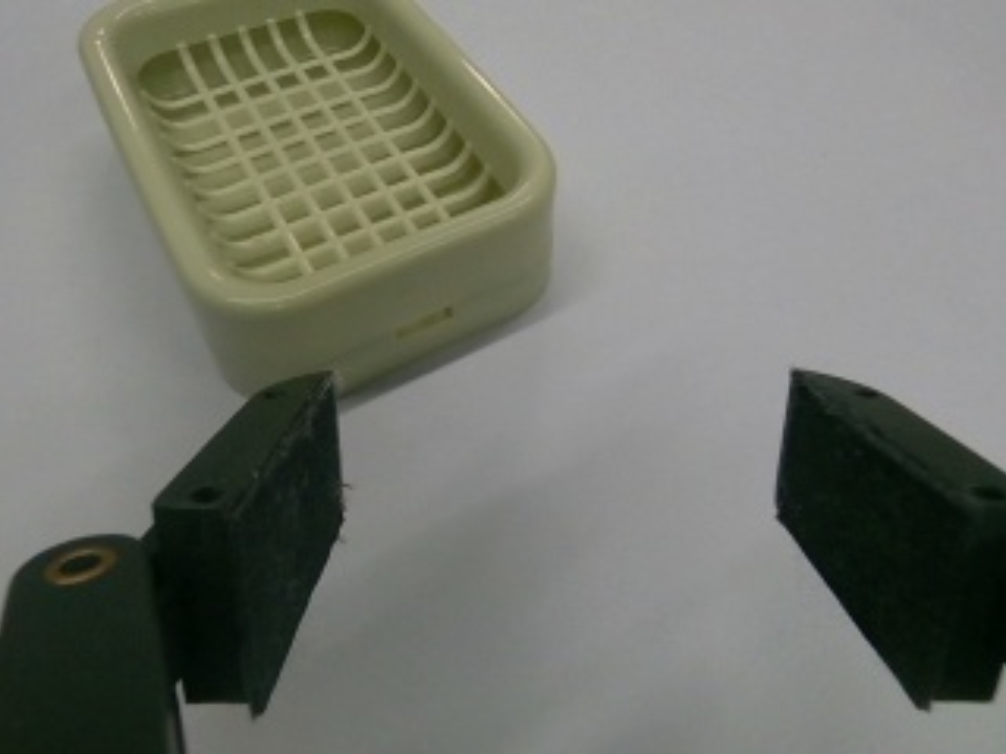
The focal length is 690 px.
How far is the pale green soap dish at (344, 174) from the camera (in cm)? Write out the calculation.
Real size ≈ 8.4 cm
Opposite edges: (160, 229), (486, 79)
Size in pixels = √((486 - 160)² + (229 - 79)²) = 359 px
Depth = focal length × real size / size in pixels = 690 × 8.4 / 359 = 16.1 cm
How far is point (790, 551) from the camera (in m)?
0.14
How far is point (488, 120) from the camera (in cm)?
16.2
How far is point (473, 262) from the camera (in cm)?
14.7
